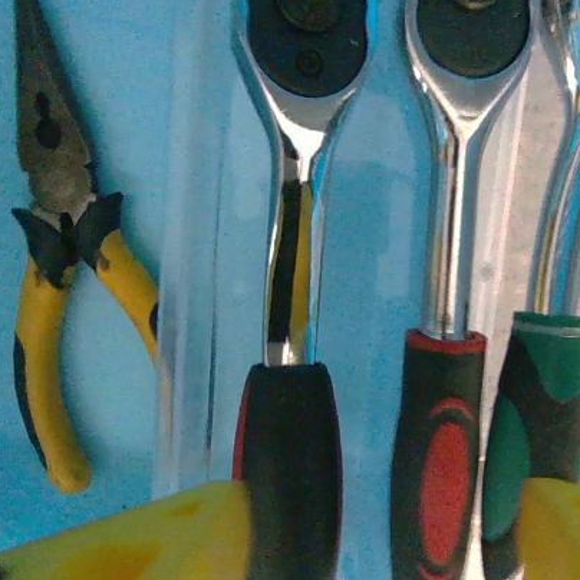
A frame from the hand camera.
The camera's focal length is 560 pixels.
Q1. If the photo is trimmed a little at a time from the top, which of the ratchet wrench at (305, 13) or the yellow-handled pliers at (72, 223) gets cut off first? Answer in JSON.
A1. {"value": "the ratchet wrench"}

Q2. Suppose the picture is rotated 360 degrees. Which side of the gripper would the yellow-handled pliers at (72, 223) then be on, left or right? Answer in JSON.
A2. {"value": "left"}

